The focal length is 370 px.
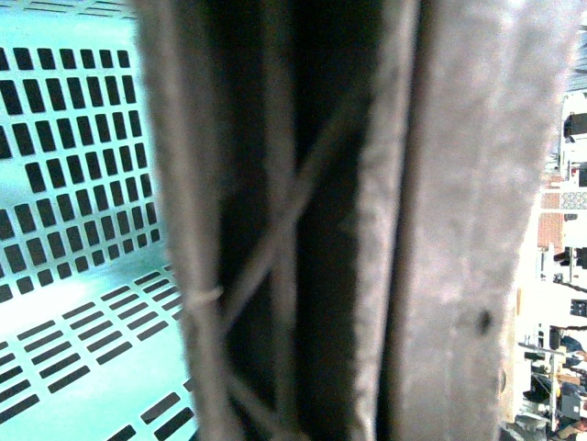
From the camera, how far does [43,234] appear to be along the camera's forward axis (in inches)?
10.09

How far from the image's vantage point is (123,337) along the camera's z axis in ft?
0.850

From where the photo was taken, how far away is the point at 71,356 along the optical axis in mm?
242

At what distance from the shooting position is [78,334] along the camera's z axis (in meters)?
0.260

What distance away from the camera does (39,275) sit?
26.0 cm
